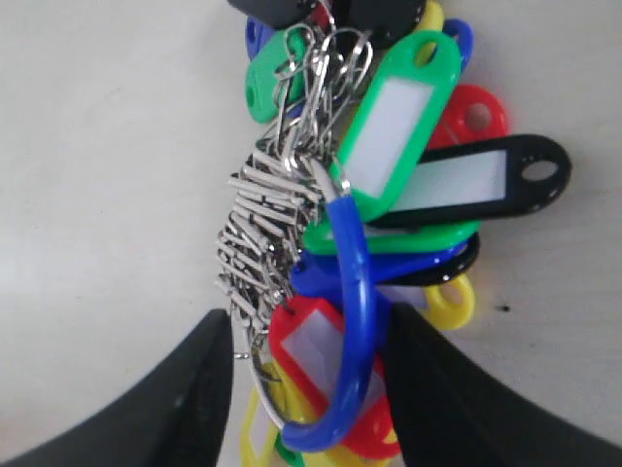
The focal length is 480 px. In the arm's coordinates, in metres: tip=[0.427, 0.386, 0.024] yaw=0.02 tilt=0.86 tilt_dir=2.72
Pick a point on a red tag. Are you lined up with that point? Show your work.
Red tag: at (321, 356)
Where the gripper would land if it went straight down: (313, 339)
Error right in the image ≈ 0.002 m
Error up in the image ≈ -0.003 m
Image right, in the arm's axes = (cos(yaw), sin(yaw)) = (cos(0.02), sin(0.02)) = (1.000, 0.020)
Image up, in the arm's axes = (-sin(yaw), cos(yaw)) = (-0.020, 1.000)
Move = error right * image right + error up * image up = 0.002 * (1.000, 0.020) + (-0.003) * (-0.020, 1.000) = (0.002, -0.003) m
Target = tip + move = (0.427, 0.386) + (0.002, -0.003) = (0.429, 0.383) m
Distance to move = sqrt(0.002^2 + (-0.003)^2) = 0.004 m
Lined up (within 0.02 m)? 0.004 < 0.02, so yes
